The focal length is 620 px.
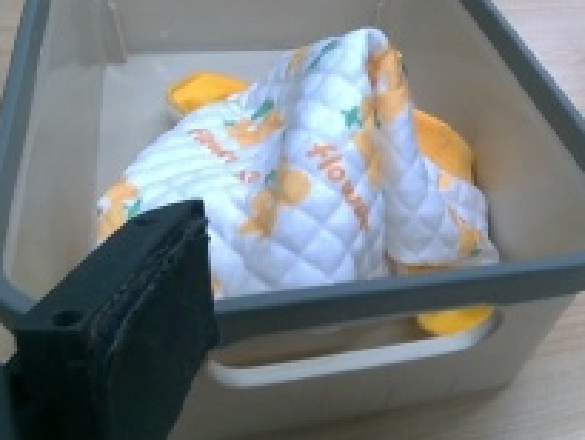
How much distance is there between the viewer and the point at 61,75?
270mm

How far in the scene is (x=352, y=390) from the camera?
8.08 inches

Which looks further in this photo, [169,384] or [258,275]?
[258,275]

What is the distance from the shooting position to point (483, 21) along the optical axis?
0.897 feet

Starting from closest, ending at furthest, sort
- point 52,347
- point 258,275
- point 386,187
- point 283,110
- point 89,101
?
1. point 52,347
2. point 258,275
3. point 386,187
4. point 283,110
5. point 89,101

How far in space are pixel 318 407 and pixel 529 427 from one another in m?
0.084

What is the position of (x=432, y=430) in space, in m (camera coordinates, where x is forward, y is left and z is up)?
(0.229, -0.053, -0.079)

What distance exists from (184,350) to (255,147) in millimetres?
166

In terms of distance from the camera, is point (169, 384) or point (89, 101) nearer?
point (169, 384)

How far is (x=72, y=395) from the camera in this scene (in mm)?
68

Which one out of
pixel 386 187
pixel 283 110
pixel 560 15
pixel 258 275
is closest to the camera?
pixel 258 275

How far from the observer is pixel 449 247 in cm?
22.6

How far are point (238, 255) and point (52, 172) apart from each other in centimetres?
8.2

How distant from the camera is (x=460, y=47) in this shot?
297 mm

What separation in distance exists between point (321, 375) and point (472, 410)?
81 mm

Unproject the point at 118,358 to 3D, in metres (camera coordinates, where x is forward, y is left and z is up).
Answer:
(0.070, 0.018, -0.015)

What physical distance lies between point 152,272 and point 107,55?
0.316 m

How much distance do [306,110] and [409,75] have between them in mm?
185

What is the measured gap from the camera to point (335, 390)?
0.662 feet

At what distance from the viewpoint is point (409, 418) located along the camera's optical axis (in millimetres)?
232

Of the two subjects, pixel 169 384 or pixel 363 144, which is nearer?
pixel 169 384

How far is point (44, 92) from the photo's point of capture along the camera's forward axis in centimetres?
23.9

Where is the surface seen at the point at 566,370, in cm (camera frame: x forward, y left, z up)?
(24.6, -11.4, -6.2)
